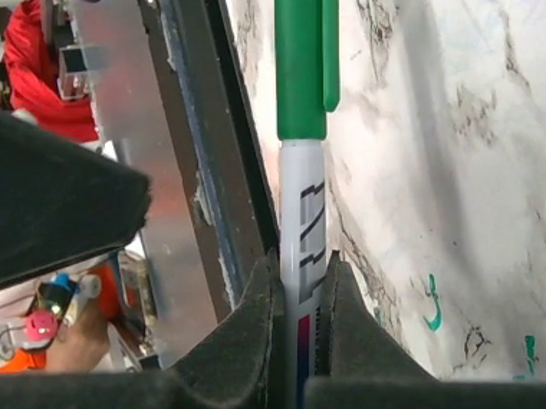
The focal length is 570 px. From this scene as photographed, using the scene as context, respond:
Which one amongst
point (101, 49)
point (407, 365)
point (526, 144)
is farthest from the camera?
point (101, 49)

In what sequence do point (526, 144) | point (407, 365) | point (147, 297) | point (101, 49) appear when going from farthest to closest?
point (147, 297) → point (101, 49) → point (526, 144) → point (407, 365)

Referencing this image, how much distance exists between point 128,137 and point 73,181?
1.660ft

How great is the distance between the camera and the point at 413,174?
6.11 inches

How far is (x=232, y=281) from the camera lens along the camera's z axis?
0.349m

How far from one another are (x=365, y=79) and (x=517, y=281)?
0.074 m

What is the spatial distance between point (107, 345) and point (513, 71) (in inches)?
41.13

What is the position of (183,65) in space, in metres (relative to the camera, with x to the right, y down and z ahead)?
(-0.053, -0.083, 0.344)

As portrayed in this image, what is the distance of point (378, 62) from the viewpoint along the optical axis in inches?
6.21

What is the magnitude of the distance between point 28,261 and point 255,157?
20.6 cm

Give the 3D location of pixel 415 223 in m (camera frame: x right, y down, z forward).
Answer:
(0.041, 0.005, 0.159)

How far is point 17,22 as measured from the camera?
3.213 feet

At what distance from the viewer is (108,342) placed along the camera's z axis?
1.056 meters

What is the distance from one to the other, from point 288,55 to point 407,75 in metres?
0.043

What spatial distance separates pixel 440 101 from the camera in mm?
137

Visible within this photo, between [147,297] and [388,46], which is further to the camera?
[147,297]

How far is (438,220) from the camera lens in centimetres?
14.8

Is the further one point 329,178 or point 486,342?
point 329,178

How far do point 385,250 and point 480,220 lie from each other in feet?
0.160

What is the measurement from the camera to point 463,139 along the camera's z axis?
132mm

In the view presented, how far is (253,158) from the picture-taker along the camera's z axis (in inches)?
11.62

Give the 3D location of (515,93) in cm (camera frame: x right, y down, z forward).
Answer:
(5.1, -2.3, 11.4)

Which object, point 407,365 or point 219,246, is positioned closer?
point 407,365
